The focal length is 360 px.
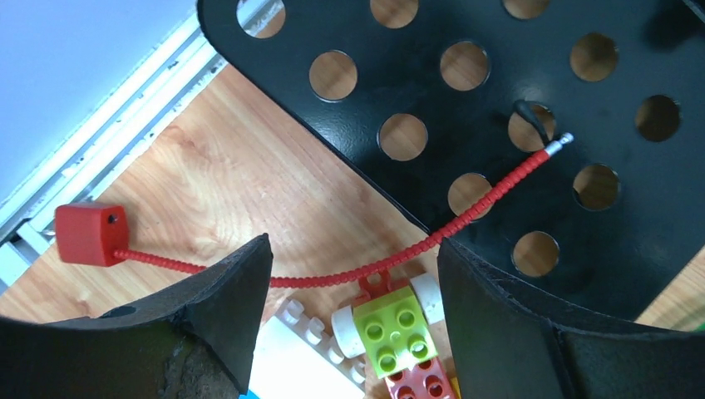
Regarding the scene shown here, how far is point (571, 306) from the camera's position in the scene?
8.5 centimetres

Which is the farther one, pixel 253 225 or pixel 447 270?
pixel 253 225

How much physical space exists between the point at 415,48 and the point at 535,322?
5.27 inches

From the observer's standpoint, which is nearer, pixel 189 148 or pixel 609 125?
pixel 609 125

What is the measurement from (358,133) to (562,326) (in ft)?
0.398

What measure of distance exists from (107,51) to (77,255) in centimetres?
12.3

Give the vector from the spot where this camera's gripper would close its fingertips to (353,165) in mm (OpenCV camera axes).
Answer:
(-1, -35, 18)

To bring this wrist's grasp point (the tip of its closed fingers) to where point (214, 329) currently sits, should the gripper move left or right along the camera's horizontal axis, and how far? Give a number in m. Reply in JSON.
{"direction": "left", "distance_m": 0.034}

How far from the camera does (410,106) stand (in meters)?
0.166

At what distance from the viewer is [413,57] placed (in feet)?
0.540

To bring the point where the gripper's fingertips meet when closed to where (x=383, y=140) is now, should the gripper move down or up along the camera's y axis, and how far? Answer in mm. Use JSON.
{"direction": "up", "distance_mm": 47}

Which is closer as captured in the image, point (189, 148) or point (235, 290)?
point (235, 290)

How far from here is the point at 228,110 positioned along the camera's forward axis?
0.214 meters

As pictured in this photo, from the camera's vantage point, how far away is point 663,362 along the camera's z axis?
1.76 inches

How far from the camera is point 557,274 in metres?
0.174

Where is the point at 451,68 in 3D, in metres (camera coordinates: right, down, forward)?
(0.044, -0.065, 0.172)

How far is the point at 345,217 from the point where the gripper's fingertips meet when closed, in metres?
0.067

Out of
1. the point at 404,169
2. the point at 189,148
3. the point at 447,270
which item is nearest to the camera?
the point at 447,270

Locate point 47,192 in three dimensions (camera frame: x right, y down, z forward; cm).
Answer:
(-20.4, -0.7, 23.3)

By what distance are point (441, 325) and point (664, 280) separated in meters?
0.115

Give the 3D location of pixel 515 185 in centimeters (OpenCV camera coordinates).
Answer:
(7.4, -0.8, 17.0)

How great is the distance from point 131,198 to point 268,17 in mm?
136

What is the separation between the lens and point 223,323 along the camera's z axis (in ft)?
0.304

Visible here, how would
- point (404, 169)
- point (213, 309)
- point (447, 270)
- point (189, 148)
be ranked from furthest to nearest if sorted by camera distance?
point (189, 148) → point (404, 169) → point (447, 270) → point (213, 309)

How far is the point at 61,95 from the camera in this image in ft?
0.719

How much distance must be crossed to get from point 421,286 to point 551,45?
0.439ft

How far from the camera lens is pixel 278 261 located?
216 mm
